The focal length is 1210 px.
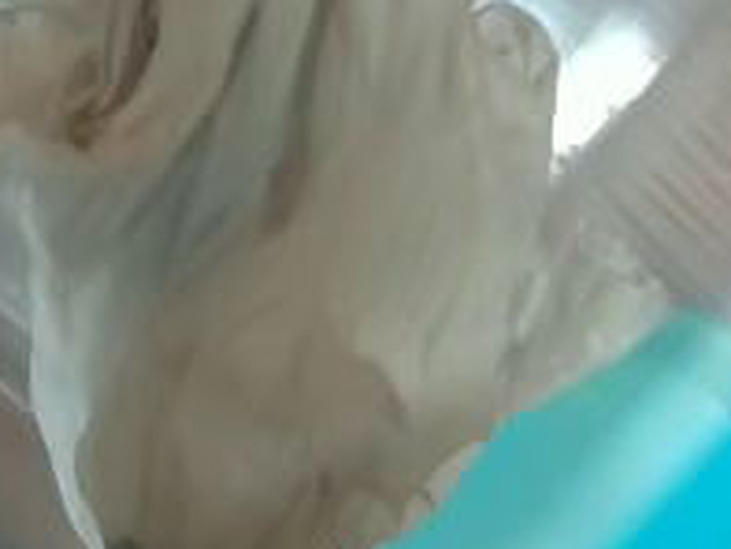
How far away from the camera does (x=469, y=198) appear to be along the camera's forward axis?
0.083 meters

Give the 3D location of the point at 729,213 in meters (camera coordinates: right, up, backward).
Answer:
(0.080, 0.014, -0.278)

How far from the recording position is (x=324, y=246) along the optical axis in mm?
79

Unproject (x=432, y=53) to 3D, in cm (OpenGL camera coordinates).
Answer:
(0.4, 1.5, -8.2)

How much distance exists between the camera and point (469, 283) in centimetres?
8.2

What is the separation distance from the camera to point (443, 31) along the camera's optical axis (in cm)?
8.2

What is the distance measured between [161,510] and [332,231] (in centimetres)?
2.0

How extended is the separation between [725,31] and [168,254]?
0.216 metres

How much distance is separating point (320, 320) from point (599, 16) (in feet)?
0.667

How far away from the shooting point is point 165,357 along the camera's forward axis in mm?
77

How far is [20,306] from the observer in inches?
10.61

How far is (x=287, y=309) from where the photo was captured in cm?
7.7

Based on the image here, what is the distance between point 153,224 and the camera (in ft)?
0.258

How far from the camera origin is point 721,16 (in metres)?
0.267

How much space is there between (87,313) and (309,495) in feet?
0.062

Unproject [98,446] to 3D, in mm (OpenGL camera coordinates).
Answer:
(-17, -11, -77)
